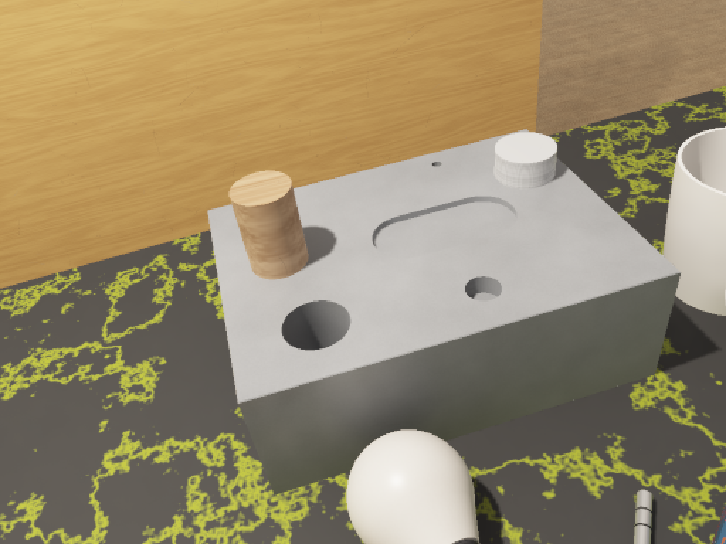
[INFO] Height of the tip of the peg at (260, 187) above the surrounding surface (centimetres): 4 cm
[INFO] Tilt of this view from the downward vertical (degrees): 50°
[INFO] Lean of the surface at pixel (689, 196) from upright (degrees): 1°
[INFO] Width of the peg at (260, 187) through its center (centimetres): 3 cm
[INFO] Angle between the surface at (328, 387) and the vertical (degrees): 0°
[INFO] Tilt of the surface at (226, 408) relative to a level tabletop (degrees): 0°
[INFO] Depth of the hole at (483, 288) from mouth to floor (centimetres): 1 cm
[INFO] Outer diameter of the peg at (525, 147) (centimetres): 3 cm
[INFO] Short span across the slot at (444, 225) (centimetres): 4 cm
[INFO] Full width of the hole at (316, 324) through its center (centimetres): 3 cm
